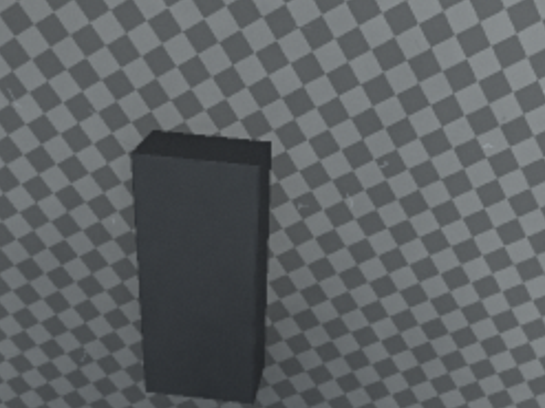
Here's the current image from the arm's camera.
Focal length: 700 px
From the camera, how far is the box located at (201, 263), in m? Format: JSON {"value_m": 0.232}
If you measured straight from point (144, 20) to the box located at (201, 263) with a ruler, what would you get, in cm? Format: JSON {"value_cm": 7.9}
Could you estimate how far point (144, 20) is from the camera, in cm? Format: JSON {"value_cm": 22.3}
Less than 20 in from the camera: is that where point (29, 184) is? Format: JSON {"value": true}
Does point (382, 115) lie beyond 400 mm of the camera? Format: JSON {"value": false}
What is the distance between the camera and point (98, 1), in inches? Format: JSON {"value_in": 8.8}
